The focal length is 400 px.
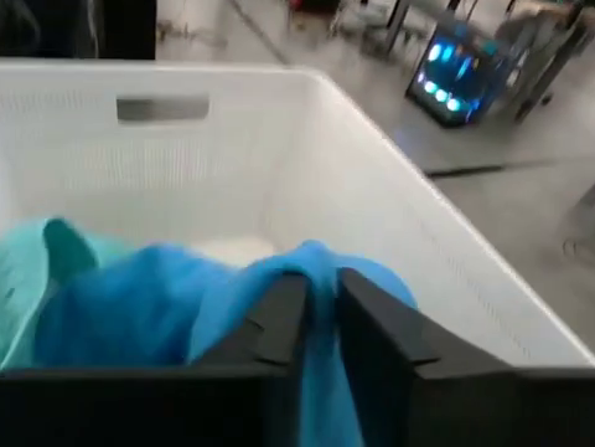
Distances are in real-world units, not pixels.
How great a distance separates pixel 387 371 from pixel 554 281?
238.5 cm

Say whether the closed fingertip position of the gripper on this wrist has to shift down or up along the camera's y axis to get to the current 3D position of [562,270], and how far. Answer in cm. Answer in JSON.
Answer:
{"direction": "down", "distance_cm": 22.5}

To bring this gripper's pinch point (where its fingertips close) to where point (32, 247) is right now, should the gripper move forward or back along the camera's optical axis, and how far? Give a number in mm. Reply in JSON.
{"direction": "forward", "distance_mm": 75}

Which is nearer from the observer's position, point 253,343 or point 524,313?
point 253,343

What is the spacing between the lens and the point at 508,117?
344.4 cm

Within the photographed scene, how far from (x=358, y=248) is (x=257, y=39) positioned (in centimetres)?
323.0

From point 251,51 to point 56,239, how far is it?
3095 millimetres

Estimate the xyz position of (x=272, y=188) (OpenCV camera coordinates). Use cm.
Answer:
(-2.9, -4.0, 45.1)

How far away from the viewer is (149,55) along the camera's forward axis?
203.9 centimetres

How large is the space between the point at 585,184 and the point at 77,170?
3.40 meters

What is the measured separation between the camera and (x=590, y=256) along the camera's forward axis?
2287 mm

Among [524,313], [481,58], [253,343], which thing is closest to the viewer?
[253,343]

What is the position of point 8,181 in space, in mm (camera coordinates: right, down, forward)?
(-233, -33, 309)

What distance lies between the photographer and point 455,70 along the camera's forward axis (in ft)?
9.54

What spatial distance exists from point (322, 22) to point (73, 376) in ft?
14.13

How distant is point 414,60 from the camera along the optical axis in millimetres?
3773

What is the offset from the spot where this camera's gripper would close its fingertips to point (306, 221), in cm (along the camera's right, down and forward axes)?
(0.4, -2.0, 31.7)

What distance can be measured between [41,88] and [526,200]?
2785 millimetres

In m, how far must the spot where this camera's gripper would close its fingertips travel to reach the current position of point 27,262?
0.15

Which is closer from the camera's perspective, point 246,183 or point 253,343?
point 253,343

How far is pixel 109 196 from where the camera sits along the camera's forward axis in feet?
1.19

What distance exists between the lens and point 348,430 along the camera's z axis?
0.09 metres

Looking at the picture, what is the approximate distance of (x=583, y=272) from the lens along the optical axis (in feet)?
7.11

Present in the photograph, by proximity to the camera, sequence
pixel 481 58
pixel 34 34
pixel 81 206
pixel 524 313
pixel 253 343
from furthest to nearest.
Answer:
pixel 481 58, pixel 34 34, pixel 81 206, pixel 524 313, pixel 253 343

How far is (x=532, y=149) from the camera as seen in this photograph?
3.10 metres

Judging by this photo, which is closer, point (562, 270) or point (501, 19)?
point (562, 270)

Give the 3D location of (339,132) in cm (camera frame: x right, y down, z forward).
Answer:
(3.7, -8.2, 36.5)
